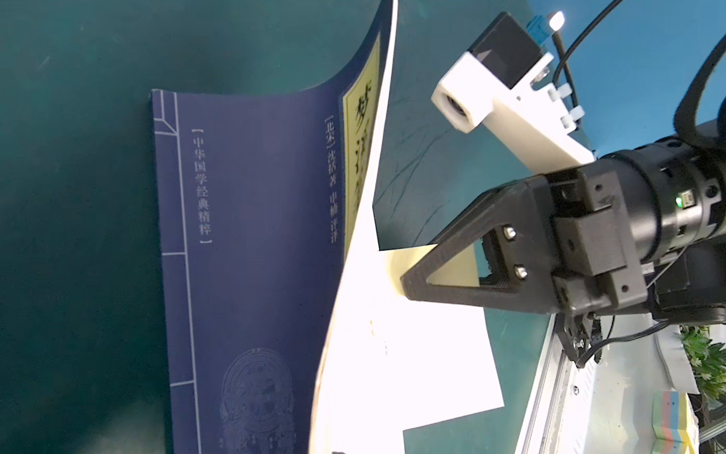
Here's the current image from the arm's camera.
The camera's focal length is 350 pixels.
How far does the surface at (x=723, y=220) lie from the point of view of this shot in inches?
7.8

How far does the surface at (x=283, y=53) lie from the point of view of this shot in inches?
7.7

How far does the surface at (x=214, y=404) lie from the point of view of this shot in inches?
5.4

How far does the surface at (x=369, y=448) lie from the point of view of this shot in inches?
7.2

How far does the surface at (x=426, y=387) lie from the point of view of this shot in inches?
8.4

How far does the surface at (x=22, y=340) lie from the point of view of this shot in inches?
4.0

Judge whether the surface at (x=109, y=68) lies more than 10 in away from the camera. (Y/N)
N.

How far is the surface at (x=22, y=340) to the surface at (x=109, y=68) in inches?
3.9

